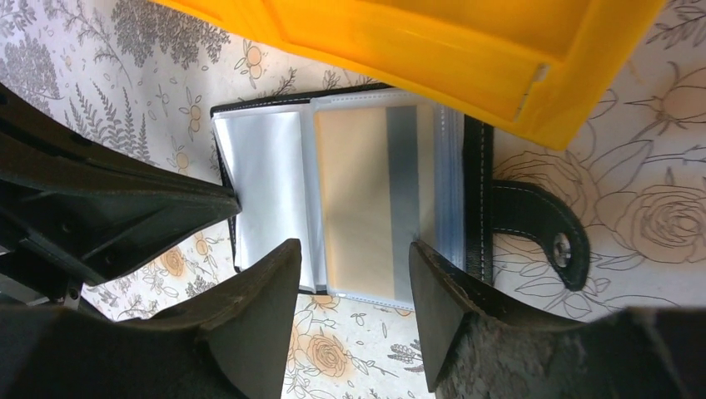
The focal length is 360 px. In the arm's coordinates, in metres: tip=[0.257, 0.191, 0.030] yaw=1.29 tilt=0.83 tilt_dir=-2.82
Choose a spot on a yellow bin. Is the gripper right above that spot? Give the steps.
Yellow bin: pixel (515, 60)
Where the gripper would land: (375, 236)
Offset right in the image: about 0.059 m
Offset up in the image: about 0.066 m
Image right, in the arm's axes = (cos(yaw), sin(yaw)) = (cos(1.29), sin(1.29)) = (0.277, 0.961)
Image up, in the arm's axes = (-sin(yaw), cos(yaw)) = (-0.961, 0.277)
Move = offset right * image right + offset up * image up = 0.059 * (0.277, 0.961) + 0.066 * (-0.961, 0.277) = (-0.047, 0.075) m
New position = tip + move = (0.257, 0.191) + (-0.047, 0.075) = (0.210, 0.266) m
Length of the move = sqrt((-0.047)^2 + 0.075^2) = 0.089 m
Lined up (within 0.02 m)? 0.089 >= 0.02, so no
